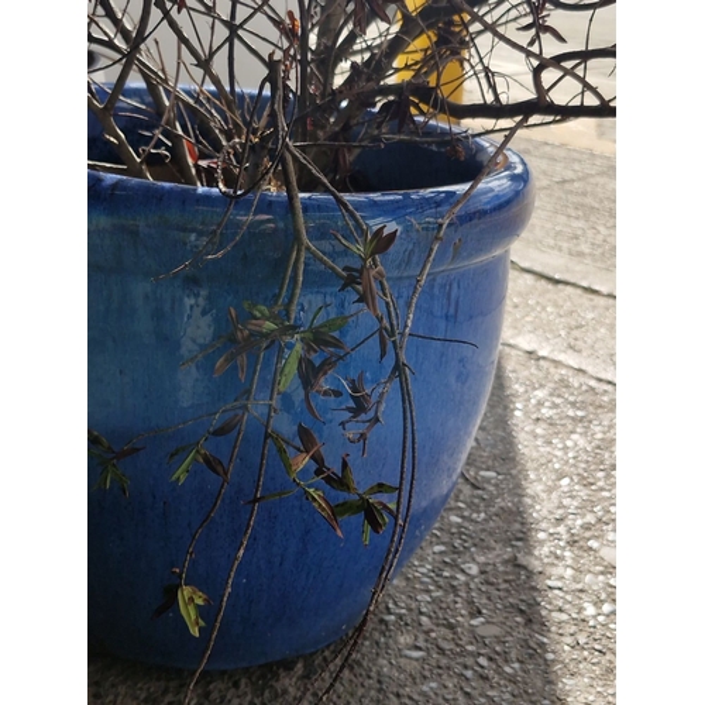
Distance of the glazed blue pot near <168, 395> from the lens? -> 1.32 m
The dark red leaf near <310, 444> closer than 3 m to the lens? Write 1 for yes and 0 for no. -> 1
Estimate the distance that separates the glazed blue pot near <168, 395> and the dark red leaf near <310, 444>. -> 0.22 m
What's the camera depth reading for the spot at <230, 238>? -> 1.24 m
